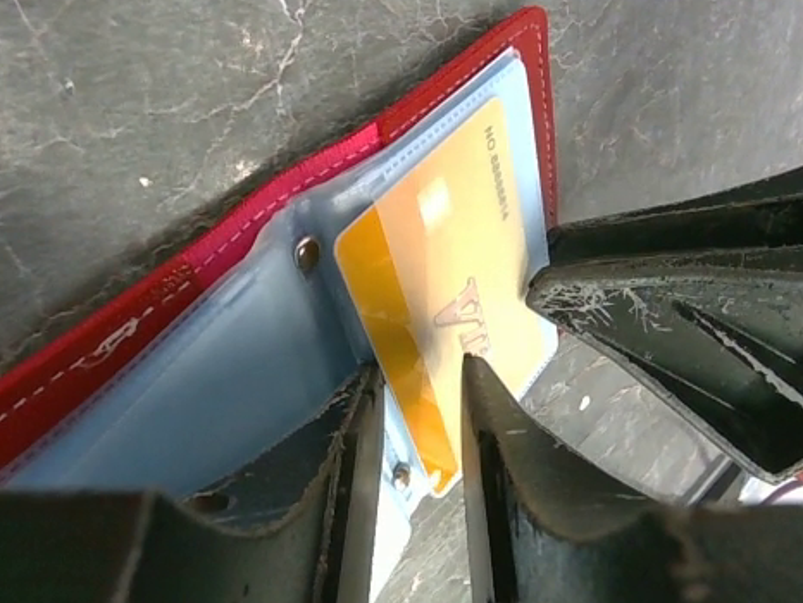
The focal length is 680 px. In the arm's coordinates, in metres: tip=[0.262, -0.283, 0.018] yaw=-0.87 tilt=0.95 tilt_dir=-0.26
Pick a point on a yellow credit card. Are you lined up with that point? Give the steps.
Yellow credit card: pixel (450, 226)
Spot straight below the gripper: (415, 377)
Offset right in the picture ≈ 0.009 m
Offset up in the picture ≈ 0.033 m
Picture right, in the arm's axes = (cos(yaw), sin(yaw)) = (cos(-0.87), sin(-0.87)) = (0.645, -0.764)
Picture up, in the arm's axes = (-sin(yaw), cos(yaw)) = (0.764, 0.645)
Move = offset right × picture right + offset up × picture up = 0.009 × (0.645, -0.764) + 0.033 × (0.764, 0.645) = (0.031, 0.014) m
Target = tip + move = (0.262, -0.283) + (0.031, 0.014) = (0.293, -0.269) m
Length of the move = √(0.031² + 0.014²) = 0.034 m
Lined up (within 0.02 m)? 0.034 ≥ 0.02, so no
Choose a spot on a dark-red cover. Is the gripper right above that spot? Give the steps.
Dark-red cover: pixel (74, 372)
Spot straight below the gripper: (415, 377)
Offset right in the picture ≈ -0.067 m
Offset up in the picture ≈ 0.026 m
Picture right, in the arm's axes = (cos(yaw), sin(yaw)) = (cos(-0.87), sin(-0.87)) = (0.645, -0.764)
Picture up, in the arm's axes = (-sin(yaw), cos(yaw)) = (0.764, 0.645)
Move = offset right × picture right + offset up × picture up = -0.067 × (0.645, -0.764) + 0.026 × (0.764, 0.645) = (-0.023, 0.068) m
Target = tip + move = (0.262, -0.283) + (-0.023, 0.068) = (0.239, -0.215) m
Length of the move = √((-0.023)² + 0.068²) = 0.072 m
Lined up (within 0.02 m)? 0.072 ≥ 0.02, so no
